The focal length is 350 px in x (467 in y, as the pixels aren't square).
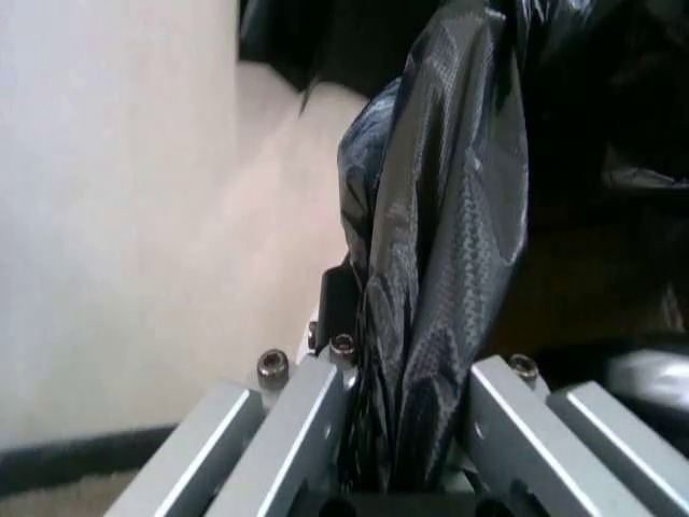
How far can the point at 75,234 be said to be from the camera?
31.9 centimetres

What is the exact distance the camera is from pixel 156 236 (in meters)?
0.35

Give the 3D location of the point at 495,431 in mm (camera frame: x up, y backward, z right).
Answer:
(-28, -75, 33)

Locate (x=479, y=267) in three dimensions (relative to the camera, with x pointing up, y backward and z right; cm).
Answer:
(-0.1, -8.5, 3.3)

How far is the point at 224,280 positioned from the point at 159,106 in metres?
0.15

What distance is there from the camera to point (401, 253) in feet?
0.30

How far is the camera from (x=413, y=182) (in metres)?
0.09

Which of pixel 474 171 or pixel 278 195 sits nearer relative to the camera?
pixel 474 171

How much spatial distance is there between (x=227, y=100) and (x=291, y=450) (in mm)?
300

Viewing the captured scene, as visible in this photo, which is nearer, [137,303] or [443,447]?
[443,447]

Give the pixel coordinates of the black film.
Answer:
(431, 280)

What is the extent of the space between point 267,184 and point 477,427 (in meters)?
0.32

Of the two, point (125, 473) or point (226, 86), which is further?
point (125, 473)

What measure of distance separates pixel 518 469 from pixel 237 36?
1.023 feet

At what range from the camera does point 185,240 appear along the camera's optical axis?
35.8 centimetres

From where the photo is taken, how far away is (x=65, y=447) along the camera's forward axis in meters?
0.41

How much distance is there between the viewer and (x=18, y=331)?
33.8 cm

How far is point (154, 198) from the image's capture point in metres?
0.33
